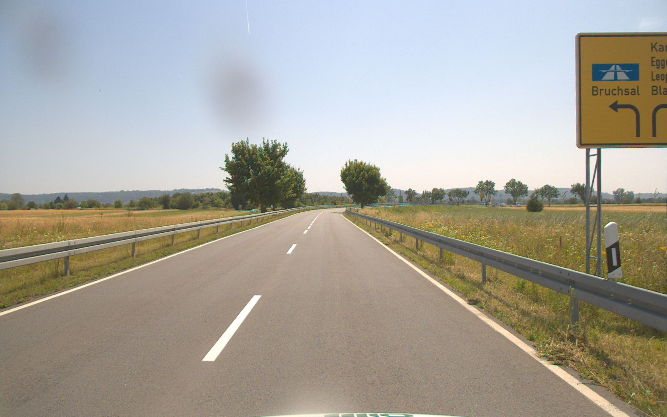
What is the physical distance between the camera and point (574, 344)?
578 cm

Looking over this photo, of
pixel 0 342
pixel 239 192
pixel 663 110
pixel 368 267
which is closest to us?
pixel 0 342

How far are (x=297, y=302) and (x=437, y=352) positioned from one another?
3.39 meters

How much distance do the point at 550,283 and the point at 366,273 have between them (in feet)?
18.3

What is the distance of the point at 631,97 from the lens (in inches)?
353

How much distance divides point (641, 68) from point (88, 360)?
28.9 feet

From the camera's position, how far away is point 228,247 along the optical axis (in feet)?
63.6

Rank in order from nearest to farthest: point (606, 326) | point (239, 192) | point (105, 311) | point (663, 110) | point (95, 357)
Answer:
point (95, 357)
point (606, 326)
point (105, 311)
point (663, 110)
point (239, 192)

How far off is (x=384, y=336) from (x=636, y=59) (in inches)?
240

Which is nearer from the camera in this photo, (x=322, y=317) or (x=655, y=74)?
(x=322, y=317)

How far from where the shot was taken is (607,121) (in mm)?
7886

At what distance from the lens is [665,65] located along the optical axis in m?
8.98

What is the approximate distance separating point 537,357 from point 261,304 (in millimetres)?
4273

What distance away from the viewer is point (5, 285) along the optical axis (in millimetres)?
9920

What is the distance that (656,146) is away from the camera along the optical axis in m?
11.1

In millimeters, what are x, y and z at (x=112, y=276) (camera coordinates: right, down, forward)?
(-4789, 1436, 11860)

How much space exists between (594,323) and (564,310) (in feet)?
1.65

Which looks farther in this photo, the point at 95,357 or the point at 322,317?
the point at 322,317

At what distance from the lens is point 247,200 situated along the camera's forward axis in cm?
7531

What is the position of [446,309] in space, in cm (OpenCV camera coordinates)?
(157, 146, 823)

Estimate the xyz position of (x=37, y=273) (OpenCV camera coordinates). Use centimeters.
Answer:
(-665, 144, 1237)

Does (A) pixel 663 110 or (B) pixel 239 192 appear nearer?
(A) pixel 663 110

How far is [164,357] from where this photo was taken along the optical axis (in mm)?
5634
